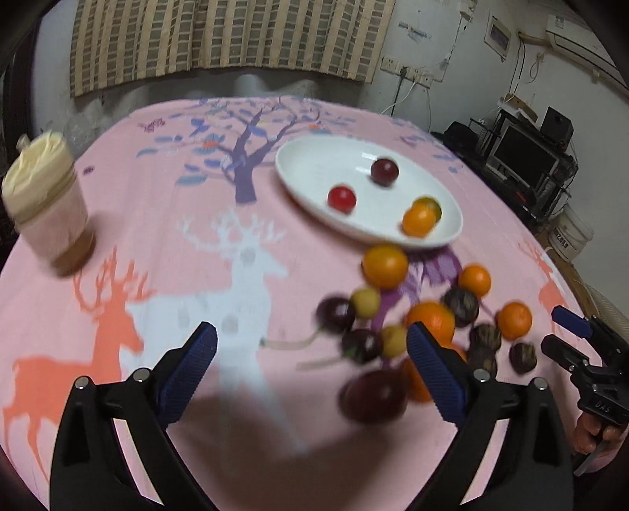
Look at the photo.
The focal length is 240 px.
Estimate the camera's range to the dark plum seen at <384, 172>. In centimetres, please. Along the camera's viewing axis, the dark plum seen at <384, 172> is 31.4 centimetres out.
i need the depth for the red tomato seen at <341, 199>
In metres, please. In this image, the depth of the red tomato seen at <341, 199> is roughly 0.243 metres.
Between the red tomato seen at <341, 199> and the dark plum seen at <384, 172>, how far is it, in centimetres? Straight-line distance, the dark plum seen at <384, 172> to the red tomato seen at <341, 199>: 11.8 centimetres.
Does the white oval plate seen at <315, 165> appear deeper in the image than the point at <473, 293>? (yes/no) yes
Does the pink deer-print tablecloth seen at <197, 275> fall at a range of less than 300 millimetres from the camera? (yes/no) yes
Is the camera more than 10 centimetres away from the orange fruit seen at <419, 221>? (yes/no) yes
